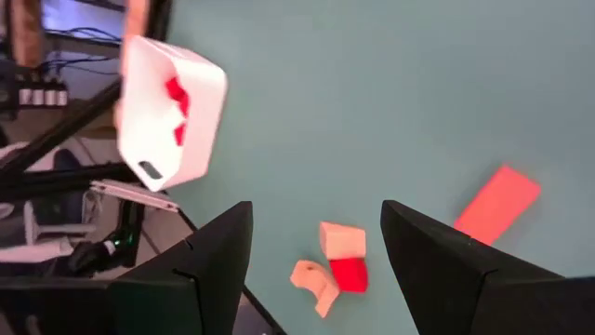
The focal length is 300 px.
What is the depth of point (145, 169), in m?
0.47
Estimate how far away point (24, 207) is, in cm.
203.0
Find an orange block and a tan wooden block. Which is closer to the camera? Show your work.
Orange block: pixel (509, 194), depth ≈ 22.4 cm
Tan wooden block: pixel (341, 237), depth ≈ 31.7 cm
Comparison: 22.4 < 31.7
Answer: orange block
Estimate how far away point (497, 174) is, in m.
0.23
